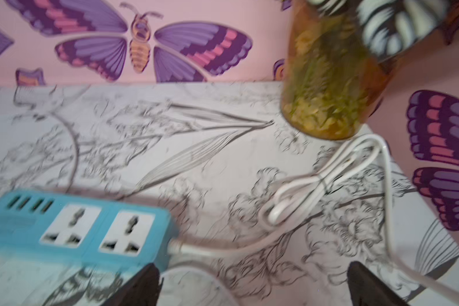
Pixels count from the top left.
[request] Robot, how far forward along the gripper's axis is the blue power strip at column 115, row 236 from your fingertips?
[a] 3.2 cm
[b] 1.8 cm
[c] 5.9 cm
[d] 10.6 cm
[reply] c
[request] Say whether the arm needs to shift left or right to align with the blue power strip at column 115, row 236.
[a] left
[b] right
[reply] a
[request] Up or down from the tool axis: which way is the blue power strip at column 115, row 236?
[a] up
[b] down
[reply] b
